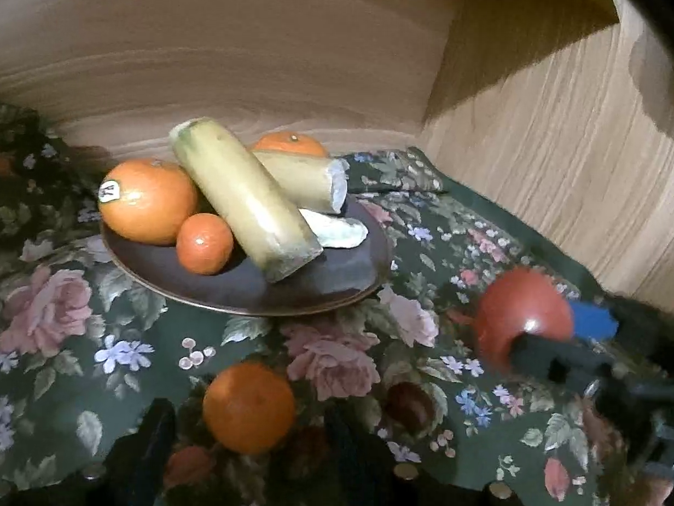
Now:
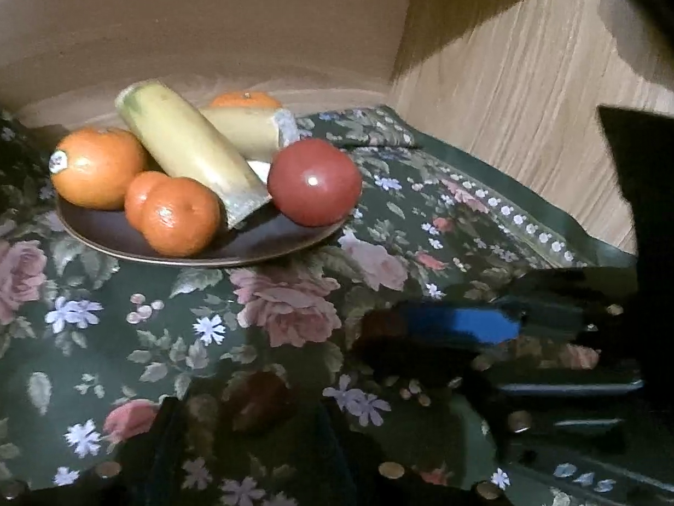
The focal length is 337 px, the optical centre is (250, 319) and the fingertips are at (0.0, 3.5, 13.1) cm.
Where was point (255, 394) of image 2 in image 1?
[304, 447]
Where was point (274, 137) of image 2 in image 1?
[326, 188]
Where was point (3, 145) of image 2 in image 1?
[42, 161]
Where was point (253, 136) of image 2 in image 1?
[305, 184]
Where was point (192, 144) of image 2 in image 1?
[248, 189]
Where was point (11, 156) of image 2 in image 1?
[50, 174]
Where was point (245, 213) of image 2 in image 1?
[299, 264]
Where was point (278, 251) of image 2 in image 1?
[327, 305]
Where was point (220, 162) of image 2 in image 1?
[276, 211]
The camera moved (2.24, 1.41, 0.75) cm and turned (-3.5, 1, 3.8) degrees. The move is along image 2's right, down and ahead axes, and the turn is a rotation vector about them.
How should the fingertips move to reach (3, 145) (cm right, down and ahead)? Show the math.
Match in image 1: (42, 161)
Lens distortion: too large to triangulate
Estimated depth: about 17.8 cm
Right of the camera: about -18.8 cm
Down from the camera: about -13.2 cm
From the fingertips = (right, down, depth) - fingertips = (-18.8, -13.2, 17.8) - (0.0, 3.5, 13.1) = (-18.8, -16.7, 4.7) cm
Would closing now pinch that exact spot? no
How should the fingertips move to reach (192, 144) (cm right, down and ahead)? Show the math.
Match in image 1: (248, 189)
Lens distortion: too large to triangulate
Estimated depth: about 15.7 cm
Right of the camera: about -3.0 cm
Down from the camera: about -9.1 cm
From the fingertips = (right, down, depth) - fingertips = (-3.0, -9.1, 15.7) - (0.0, 3.5, 13.1) = (-3.0, -12.6, 2.6) cm
Would closing now pinch that exact spot? no
